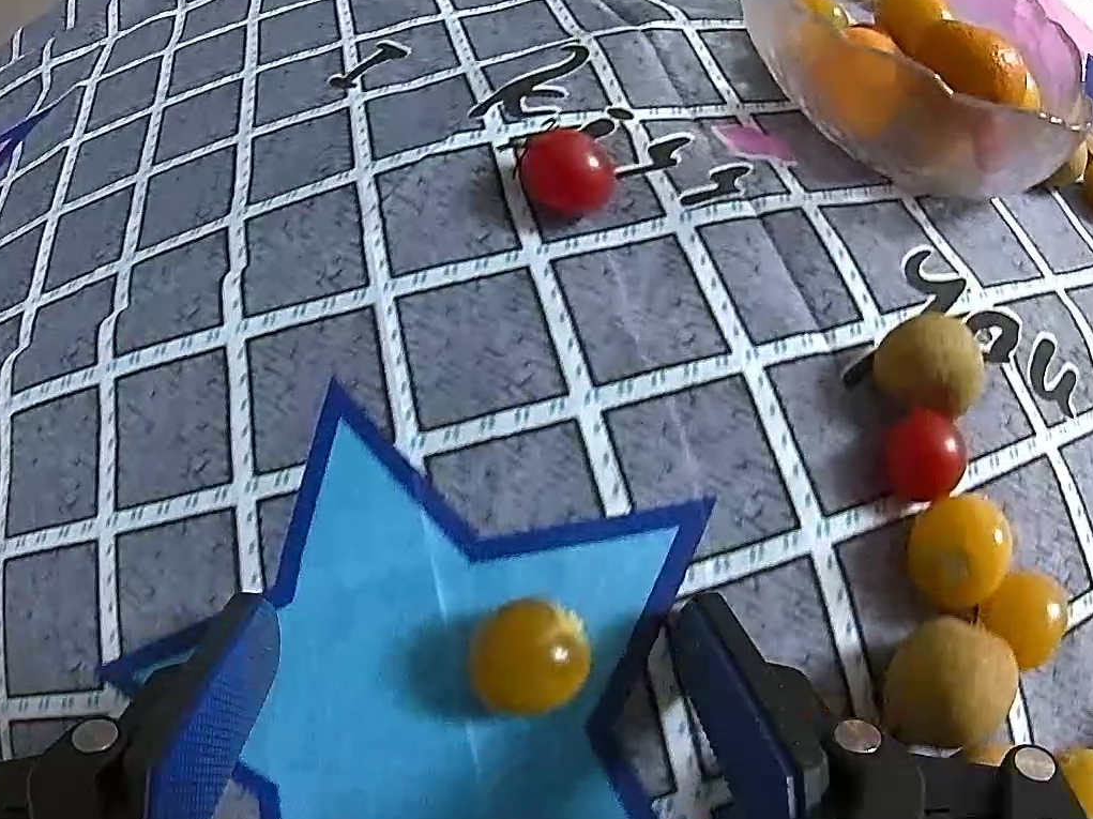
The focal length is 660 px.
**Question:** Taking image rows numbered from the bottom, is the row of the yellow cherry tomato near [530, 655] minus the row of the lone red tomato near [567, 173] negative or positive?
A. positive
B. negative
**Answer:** B

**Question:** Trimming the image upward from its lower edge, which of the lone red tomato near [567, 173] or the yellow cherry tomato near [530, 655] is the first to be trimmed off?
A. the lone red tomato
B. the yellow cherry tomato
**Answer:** B

